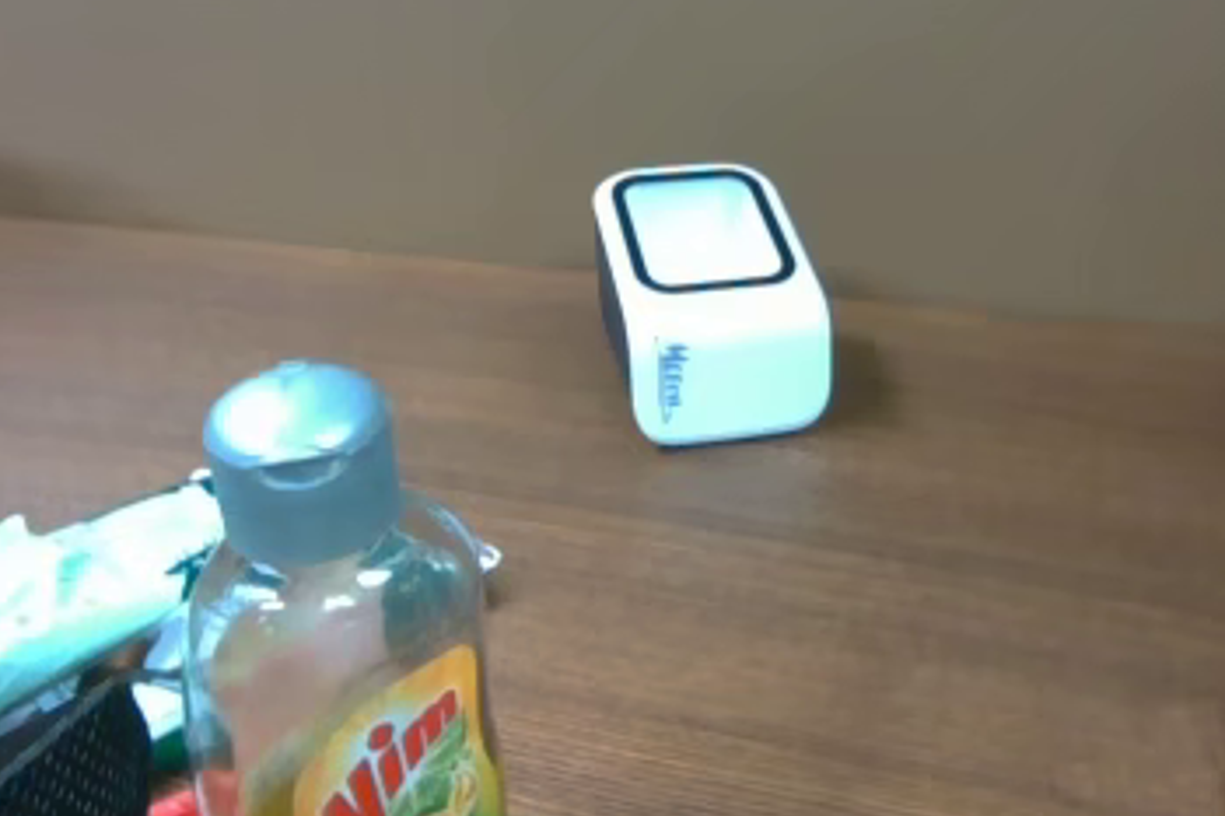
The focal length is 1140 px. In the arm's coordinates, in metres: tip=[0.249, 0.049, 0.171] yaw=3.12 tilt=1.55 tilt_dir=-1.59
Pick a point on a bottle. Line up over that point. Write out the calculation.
Bottle: at (337, 688)
Where the gripper would land: below the picture
Offset right in the picture ~ -0.064 m
Offset up in the picture ~ 0.082 m
Picture right, in the arm's axes = (cos(yaw), sin(yaw)) = (cos(3.12), sin(3.12)) = (-1.000, 0.022)
Picture up, in the arm's axes = (-sin(yaw), cos(yaw)) = (-0.022, -1.000)
Move = offset right * picture right + offset up * picture up = -0.064 * (-1.000, 0.022) + 0.082 * (-0.022, -1.000) = (0.062, -0.083) m
New position = tip + move = (0.249, 0.049) + (0.062, -0.083) = (0.311, -0.034) m
Length of the move = sqrt(0.062**2 + (-0.083)**2) = 0.104 m
Lined up already (within 0.02 m)? 0.104 >= 0.02, so no
